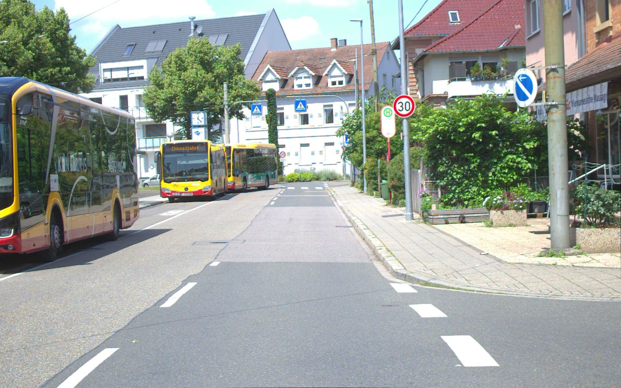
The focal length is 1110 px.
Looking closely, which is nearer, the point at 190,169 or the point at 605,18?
the point at 605,18

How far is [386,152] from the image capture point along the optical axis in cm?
5621

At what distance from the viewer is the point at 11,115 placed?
707 inches

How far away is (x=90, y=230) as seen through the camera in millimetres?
22302

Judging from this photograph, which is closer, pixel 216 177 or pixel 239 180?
pixel 216 177

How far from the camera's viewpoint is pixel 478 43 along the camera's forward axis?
2361 inches

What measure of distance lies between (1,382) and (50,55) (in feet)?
201

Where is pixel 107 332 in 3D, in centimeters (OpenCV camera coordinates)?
(-193, 135, 1063)

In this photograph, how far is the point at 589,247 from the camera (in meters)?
17.1

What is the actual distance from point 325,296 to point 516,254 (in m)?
5.32

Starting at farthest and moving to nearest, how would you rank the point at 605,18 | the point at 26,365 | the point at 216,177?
1. the point at 216,177
2. the point at 605,18
3. the point at 26,365

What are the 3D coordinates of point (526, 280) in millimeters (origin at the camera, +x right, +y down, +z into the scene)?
(2902, 1192, 14762)

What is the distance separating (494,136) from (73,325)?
18.5 m

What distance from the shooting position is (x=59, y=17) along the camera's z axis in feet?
234

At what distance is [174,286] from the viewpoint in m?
14.9

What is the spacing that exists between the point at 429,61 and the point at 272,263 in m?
47.0

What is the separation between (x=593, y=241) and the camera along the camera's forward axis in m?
17.0

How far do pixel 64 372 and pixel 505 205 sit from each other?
709 inches

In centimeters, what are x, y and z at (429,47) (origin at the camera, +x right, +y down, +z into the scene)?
(706, -826, 6457)

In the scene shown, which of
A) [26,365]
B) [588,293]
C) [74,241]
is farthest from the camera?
[74,241]

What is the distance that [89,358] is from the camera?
894 cm

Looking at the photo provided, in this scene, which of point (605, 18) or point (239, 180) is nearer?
point (605, 18)

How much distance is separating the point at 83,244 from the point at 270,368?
56.2ft
